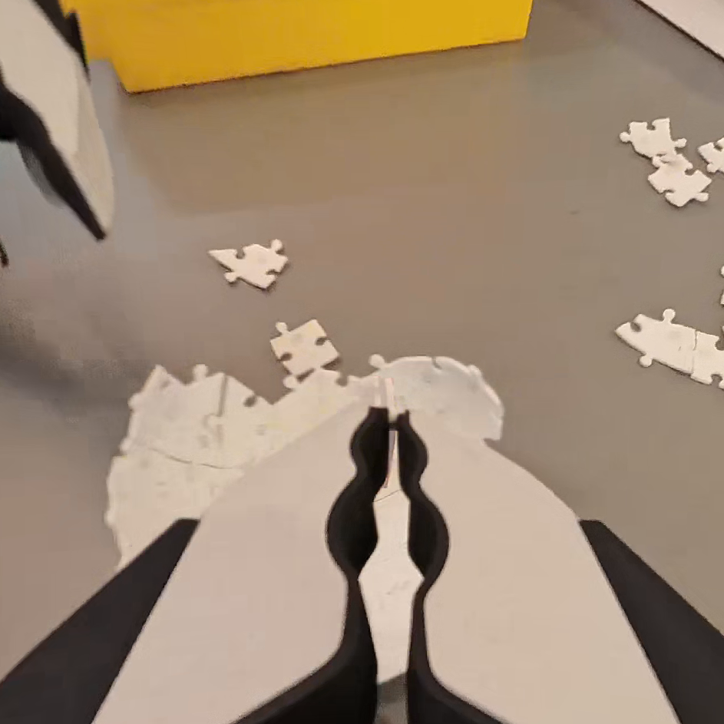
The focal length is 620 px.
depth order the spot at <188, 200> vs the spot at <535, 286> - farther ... spot at <188, 200>
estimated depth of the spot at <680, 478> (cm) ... 26.4
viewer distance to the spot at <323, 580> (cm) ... 8.0
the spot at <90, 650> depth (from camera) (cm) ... 7.0
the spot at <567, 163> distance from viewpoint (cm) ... 38.0
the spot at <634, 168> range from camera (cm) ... 37.2
